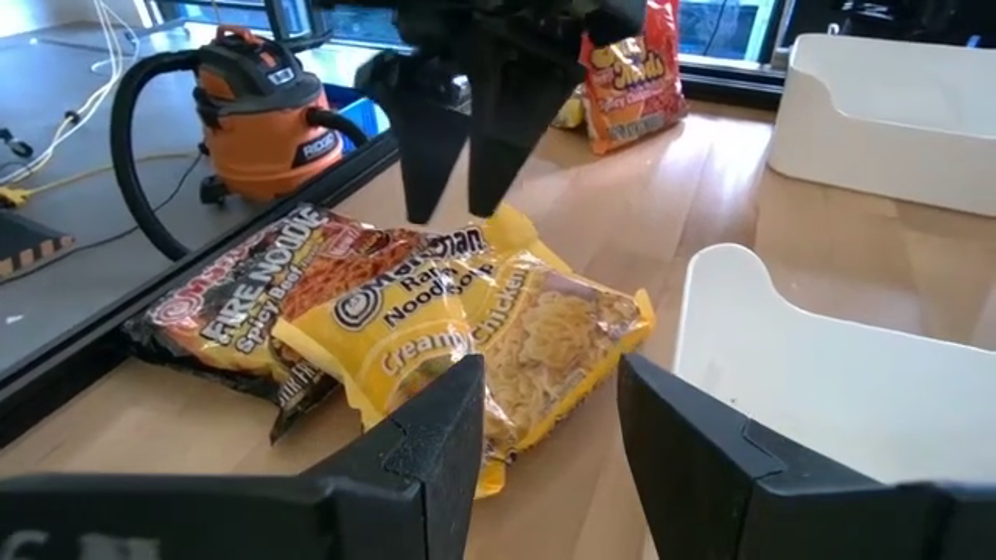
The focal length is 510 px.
**Question:** Ignoring left-right and up-down, how far ahead of the fingers along the gripper's axis is the yellow Maruchan packet located at (483, 294) in cm? Tell me briefly.
**Answer:** Roughly 11.7 centimetres ahead of the tips.

**Question:** Left or right: where is the yellow Maruchan packet located at (483, 294) relative to the jaws? Tell me briefly.
**Answer:** For the yellow Maruchan packet located at (483, 294), it's left.

